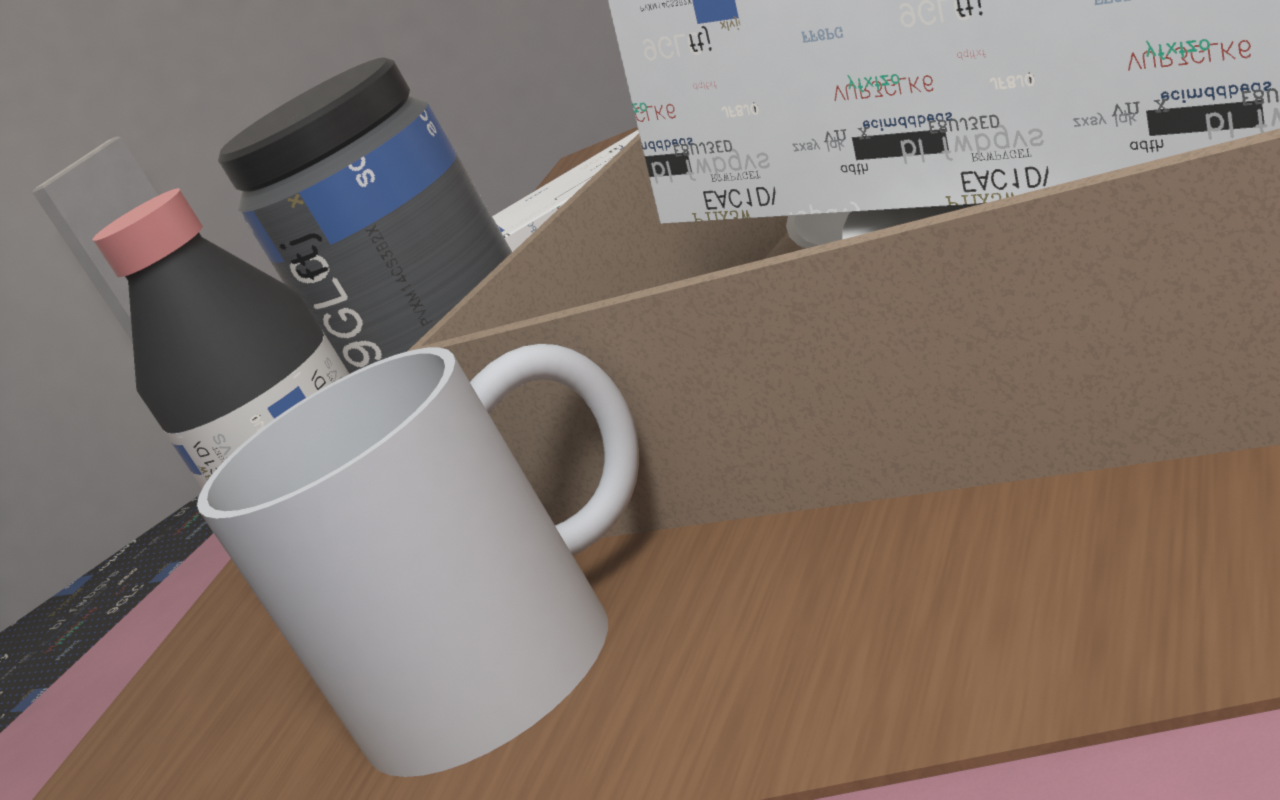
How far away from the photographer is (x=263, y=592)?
0.461 metres

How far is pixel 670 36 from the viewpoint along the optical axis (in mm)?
519

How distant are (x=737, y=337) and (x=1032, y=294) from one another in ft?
0.283

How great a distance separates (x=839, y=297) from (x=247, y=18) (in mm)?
3224

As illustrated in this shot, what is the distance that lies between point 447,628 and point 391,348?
6.97 inches

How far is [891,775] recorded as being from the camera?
374mm

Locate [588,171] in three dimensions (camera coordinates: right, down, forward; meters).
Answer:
(-0.024, -0.106, 0.816)

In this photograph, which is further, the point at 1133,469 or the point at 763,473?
the point at 763,473

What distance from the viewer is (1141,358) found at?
1.365 feet

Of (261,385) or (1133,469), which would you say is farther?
(261,385)

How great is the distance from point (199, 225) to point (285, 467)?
0.085m

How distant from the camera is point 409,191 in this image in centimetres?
59.6

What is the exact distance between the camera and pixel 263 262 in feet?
11.635

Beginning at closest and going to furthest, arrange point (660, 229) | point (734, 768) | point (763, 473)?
point (734, 768) → point (763, 473) → point (660, 229)

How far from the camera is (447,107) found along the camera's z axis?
3.697 m

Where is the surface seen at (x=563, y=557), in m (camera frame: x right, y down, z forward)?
(-0.021, 0.043, 0.483)

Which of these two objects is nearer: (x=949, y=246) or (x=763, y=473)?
(x=949, y=246)

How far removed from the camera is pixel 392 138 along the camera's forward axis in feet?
1.941

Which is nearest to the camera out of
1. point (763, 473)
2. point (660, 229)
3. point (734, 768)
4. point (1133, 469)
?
point (734, 768)

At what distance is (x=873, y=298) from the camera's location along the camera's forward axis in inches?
17.50

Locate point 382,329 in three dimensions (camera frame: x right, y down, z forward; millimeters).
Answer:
(-88, -24, 606)

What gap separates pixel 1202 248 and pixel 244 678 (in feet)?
1.139

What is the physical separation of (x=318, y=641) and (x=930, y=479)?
0.547ft
